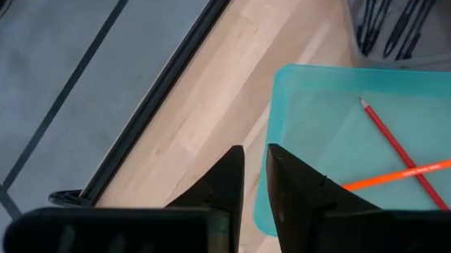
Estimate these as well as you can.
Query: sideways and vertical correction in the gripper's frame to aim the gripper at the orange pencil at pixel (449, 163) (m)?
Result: 0.232 m right and 0.096 m down
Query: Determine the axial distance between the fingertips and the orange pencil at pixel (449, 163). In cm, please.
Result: ~15.7 cm
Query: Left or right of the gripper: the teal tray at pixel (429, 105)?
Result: right
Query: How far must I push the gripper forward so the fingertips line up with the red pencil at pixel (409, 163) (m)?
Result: ~0.167 m
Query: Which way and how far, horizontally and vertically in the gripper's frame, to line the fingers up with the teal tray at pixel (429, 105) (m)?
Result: 0.225 m right and 0.042 m down
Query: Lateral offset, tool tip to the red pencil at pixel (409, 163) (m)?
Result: 0.196 m right
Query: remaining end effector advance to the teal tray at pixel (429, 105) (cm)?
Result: ~19.8 cm
